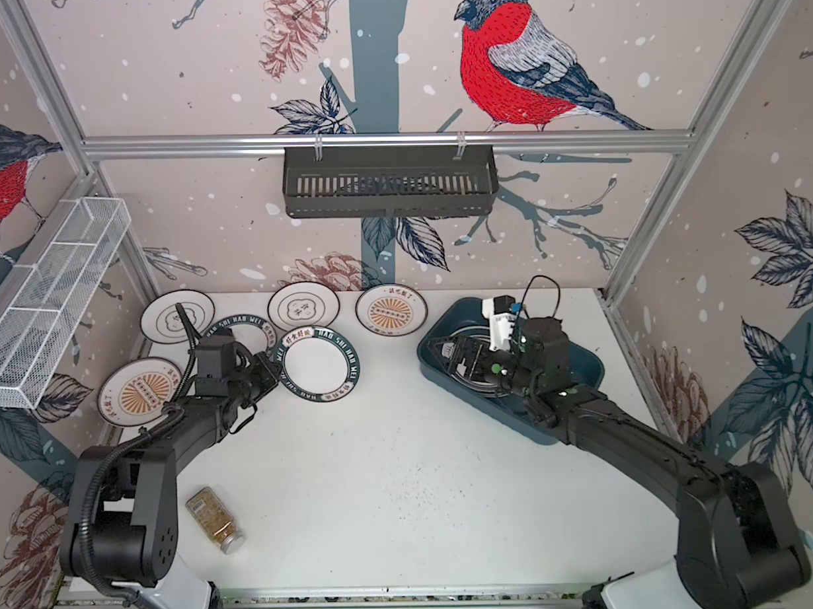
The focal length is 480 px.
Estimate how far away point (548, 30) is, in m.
0.825
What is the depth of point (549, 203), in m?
1.080
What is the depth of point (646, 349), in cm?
112.7
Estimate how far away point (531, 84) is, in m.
0.891
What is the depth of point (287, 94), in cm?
90.0
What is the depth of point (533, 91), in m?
0.900
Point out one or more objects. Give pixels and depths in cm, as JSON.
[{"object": "spice jar with granules", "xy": [209, 508], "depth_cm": 83.3}, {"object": "aluminium horizontal frame bar", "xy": [88, 143], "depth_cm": 93.5}, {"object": "black hanging wire basket", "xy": [317, 182], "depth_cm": 95.3}]
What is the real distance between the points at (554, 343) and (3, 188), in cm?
88.5
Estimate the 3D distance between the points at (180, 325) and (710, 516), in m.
1.067
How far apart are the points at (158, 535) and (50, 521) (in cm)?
55.6
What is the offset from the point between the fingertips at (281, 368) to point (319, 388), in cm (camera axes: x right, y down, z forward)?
7.5, 4.2, 1.2
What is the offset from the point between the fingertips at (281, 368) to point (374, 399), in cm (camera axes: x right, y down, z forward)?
18.6, 7.2, 7.3
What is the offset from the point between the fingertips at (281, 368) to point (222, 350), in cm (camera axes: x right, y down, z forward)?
-5.6, -4.1, -21.1
